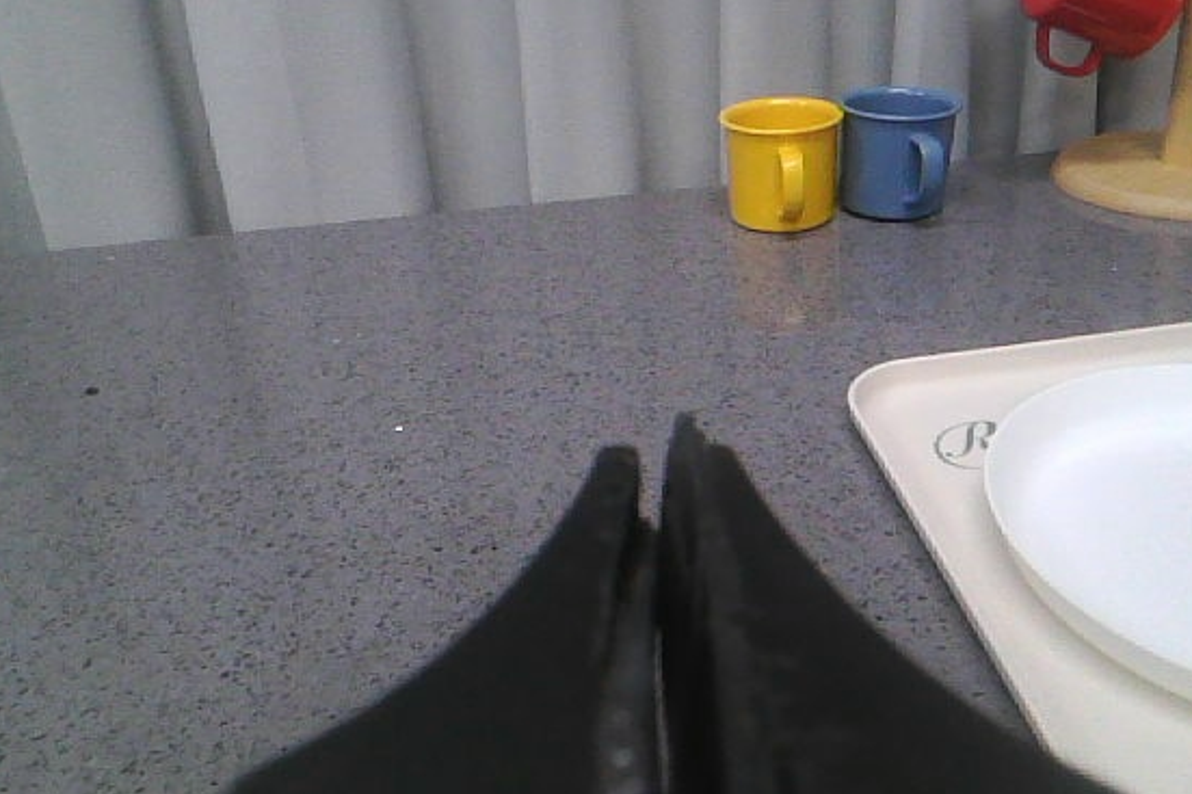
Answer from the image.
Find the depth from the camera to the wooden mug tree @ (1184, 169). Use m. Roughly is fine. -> 0.69 meters
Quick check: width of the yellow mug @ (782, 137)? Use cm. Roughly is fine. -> 6 centimeters
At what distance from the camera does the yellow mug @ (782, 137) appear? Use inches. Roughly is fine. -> 25 inches
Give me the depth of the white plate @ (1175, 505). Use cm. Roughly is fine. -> 39 centimeters
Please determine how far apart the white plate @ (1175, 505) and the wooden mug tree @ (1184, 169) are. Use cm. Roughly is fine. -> 37 centimeters
